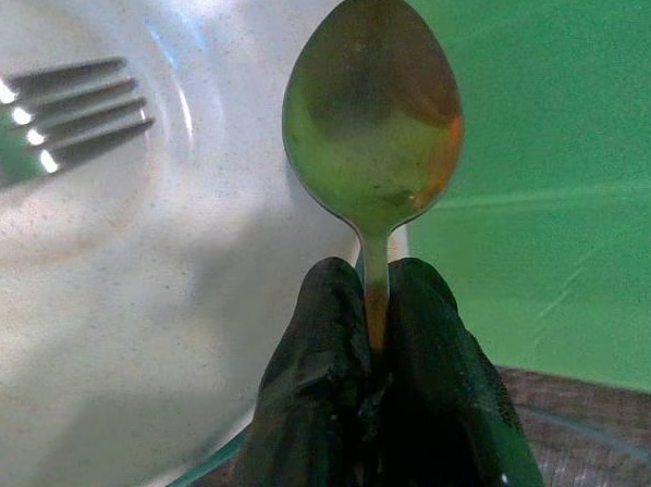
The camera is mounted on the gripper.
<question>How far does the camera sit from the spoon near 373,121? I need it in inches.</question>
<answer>4.3 in.</answer>
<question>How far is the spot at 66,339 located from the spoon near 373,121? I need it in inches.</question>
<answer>3.9 in.</answer>
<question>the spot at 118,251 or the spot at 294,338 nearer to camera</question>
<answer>The spot at 294,338.</answer>
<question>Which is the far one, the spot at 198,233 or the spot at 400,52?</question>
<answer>The spot at 198,233.</answer>
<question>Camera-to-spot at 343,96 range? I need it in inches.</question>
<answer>4.4 in.</answer>
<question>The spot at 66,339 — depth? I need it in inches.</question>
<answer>4.7 in.</answer>
